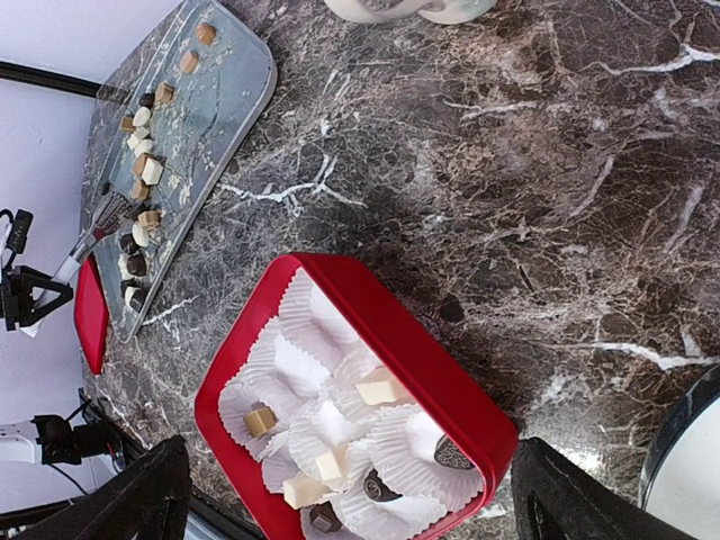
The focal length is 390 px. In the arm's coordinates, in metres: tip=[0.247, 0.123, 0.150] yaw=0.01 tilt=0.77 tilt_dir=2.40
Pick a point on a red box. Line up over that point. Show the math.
Red box: pixel (429, 371)
Where the gripper would land: (492, 368)
Gap right in the picture ≈ -0.024 m
Gap up in the picture ≈ 0.004 m
Picture right, in the arm's axes = (cos(yaw), sin(yaw)) = (cos(0.01), sin(0.01)) = (1.000, 0.010)
Picture up, in the arm's axes = (-sin(yaw), cos(yaw)) = (-0.010, 1.000)
Move = gap right × picture right + gap up × picture up = -0.024 × (1.000, 0.010) + 0.004 × (-0.010, 1.000) = (-0.024, 0.004) m
Target = tip + move = (0.247, 0.123) + (-0.024, 0.004) = (0.223, 0.127) m
Length of the move = √((-0.024)² + 0.004²) = 0.024 m
Lined up to begin with (within 0.02 m)? 0.024 ≥ 0.02, so no
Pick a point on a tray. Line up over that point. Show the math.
Tray: pixel (198, 129)
Where the gripper would land: (492, 368)
Gap right in the picture ≈ -0.300 m
Gap up in the picture ≈ 0.223 m
Picture right, in the arm's axes = (cos(yaw), sin(yaw)) = (cos(0.01), sin(0.01)) = (1.000, 0.010)
Picture up, in the arm's axes = (-sin(yaw), cos(yaw)) = (-0.010, 1.000)
Move = gap right × picture right + gap up × picture up = -0.300 × (1.000, 0.010) + 0.223 × (-0.010, 1.000) = (-0.302, 0.220) m
Target = tip + move = (0.247, 0.123) + (-0.302, 0.220) = (-0.055, 0.343) m
Length of the move = √((-0.302)² + 0.220²) = 0.374 m
Lined up to begin with (within 0.02 m)? 0.374 ≥ 0.02, so no
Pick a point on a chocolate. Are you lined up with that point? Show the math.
Chocolate: pixel (378, 492)
Where the gripper would land: (492, 368)
Gap right in the picture ≈ -0.067 m
Gap up in the picture ≈ -0.090 m
Picture right, in the arm's axes = (cos(yaw), sin(yaw)) = (cos(0.01), sin(0.01)) = (1.000, 0.010)
Picture up, in the arm's axes = (-sin(yaw), cos(yaw)) = (-0.010, 1.000)
Move = gap right × picture right + gap up × picture up = -0.067 × (1.000, 0.010) + (-0.090) × (-0.010, 1.000) = (-0.066, -0.091) m
Target = tip + move = (0.247, 0.123) + (-0.066, -0.091) = (0.181, 0.032) m
Length of the move = √((-0.066)² + (-0.091)²) = 0.112 m
Lined up (within 0.02 m)? 0.112 ≥ 0.02, so no
